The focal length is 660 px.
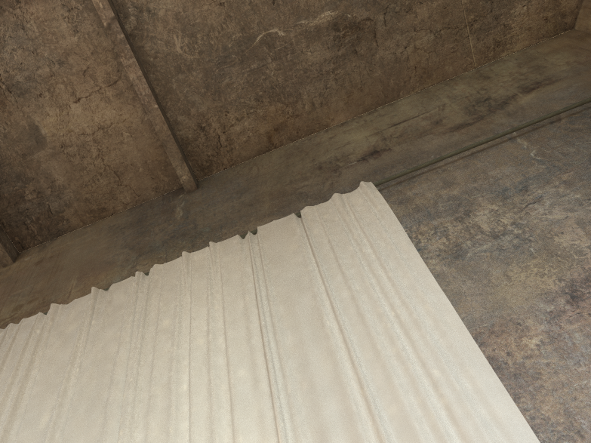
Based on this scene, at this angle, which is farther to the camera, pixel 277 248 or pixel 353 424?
pixel 277 248

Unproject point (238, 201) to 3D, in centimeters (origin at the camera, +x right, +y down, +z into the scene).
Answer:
(-81, -28, 948)

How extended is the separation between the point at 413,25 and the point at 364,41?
0.76m

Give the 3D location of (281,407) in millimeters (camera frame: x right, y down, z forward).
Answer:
(-111, 1443, 5042)

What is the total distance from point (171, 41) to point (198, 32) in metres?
0.41

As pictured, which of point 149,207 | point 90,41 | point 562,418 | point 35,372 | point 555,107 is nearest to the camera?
point 562,418

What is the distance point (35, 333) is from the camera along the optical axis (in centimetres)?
775

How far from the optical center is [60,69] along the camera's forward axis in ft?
32.4

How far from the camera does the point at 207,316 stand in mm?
6657

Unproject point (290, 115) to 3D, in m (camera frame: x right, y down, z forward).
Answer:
(-0.07, -1.63, 10.59)

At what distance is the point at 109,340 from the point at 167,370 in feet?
3.94

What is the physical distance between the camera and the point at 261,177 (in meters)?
9.94

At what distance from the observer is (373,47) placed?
33.9ft

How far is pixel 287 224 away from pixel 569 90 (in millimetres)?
4051

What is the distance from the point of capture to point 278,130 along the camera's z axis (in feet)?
35.0

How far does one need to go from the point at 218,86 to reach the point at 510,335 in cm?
654

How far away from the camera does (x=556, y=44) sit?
10.3 meters

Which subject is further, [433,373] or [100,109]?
[100,109]

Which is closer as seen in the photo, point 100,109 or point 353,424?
point 353,424

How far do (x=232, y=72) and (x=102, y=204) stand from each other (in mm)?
2954

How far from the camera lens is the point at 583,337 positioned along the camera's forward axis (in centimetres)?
484

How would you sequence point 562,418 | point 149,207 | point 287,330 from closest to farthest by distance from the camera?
point 562,418
point 287,330
point 149,207

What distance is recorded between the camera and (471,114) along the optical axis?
362 inches
